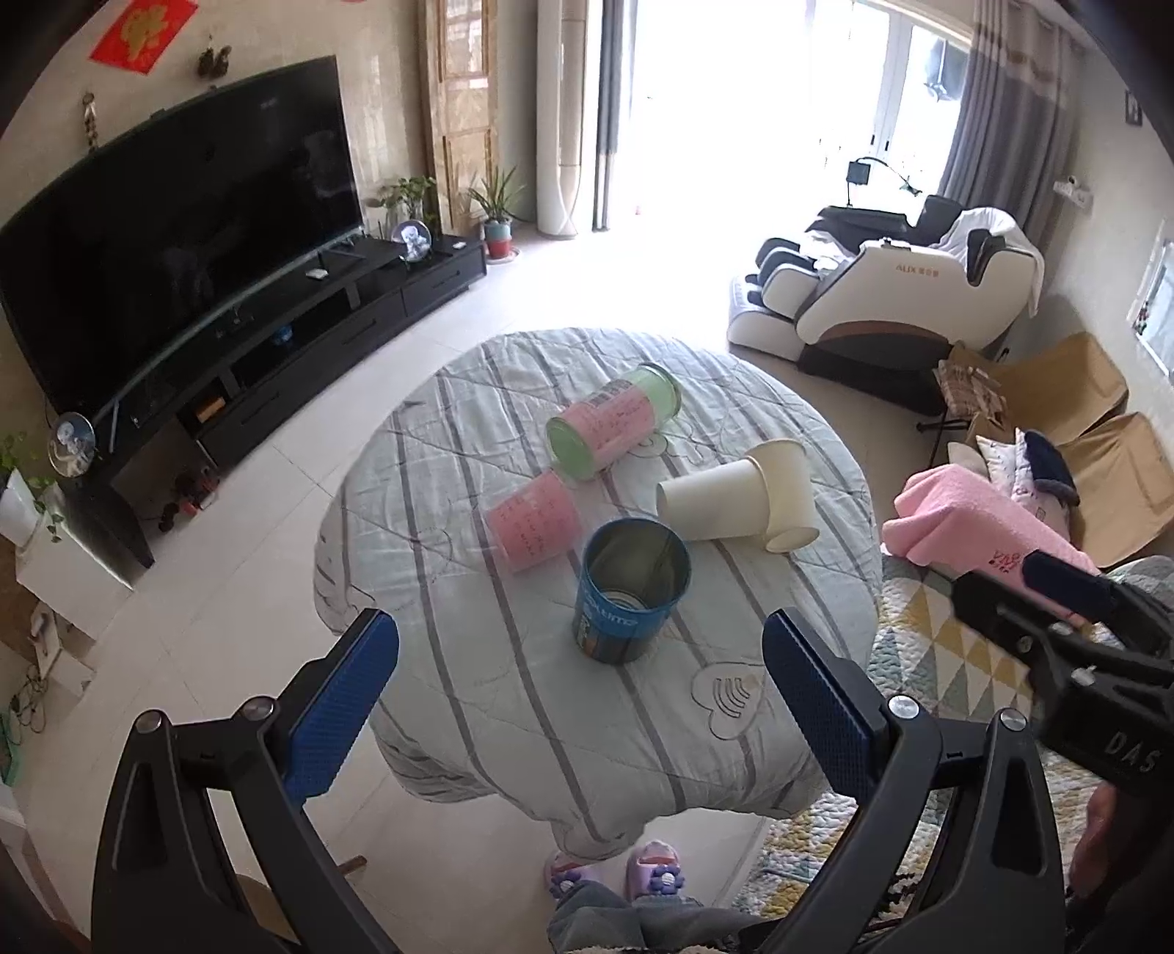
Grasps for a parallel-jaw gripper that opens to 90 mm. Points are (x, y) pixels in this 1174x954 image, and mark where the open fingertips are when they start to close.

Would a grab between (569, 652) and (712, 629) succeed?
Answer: No

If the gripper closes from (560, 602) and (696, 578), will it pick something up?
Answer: Yes

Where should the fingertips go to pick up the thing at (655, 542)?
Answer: [[567, 568], [693, 606]]

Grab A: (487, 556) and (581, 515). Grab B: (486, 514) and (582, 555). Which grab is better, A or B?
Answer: A

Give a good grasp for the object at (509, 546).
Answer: [[481, 523], [588, 525]]

